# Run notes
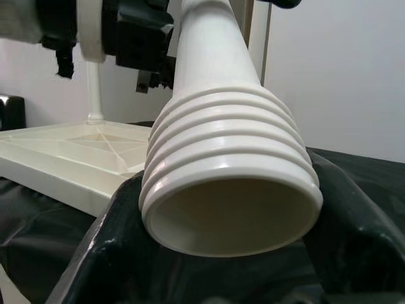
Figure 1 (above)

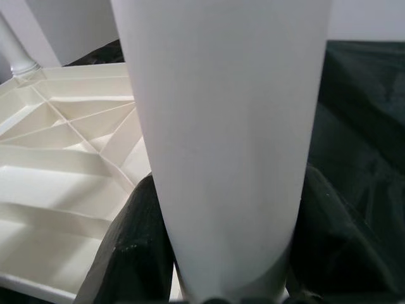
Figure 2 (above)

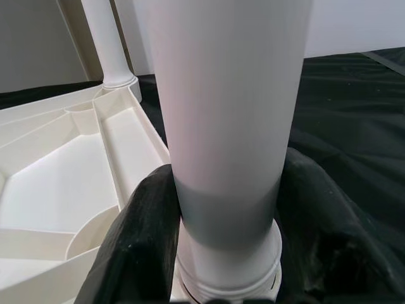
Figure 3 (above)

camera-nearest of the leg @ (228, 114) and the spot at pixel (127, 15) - the leg @ (228, 114)
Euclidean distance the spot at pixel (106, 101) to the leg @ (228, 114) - 280 mm
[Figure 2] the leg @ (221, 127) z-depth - 50 mm
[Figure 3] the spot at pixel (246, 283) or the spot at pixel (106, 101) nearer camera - the spot at pixel (246, 283)
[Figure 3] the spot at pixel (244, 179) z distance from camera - 66 mm
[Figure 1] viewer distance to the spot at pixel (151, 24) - 136 mm
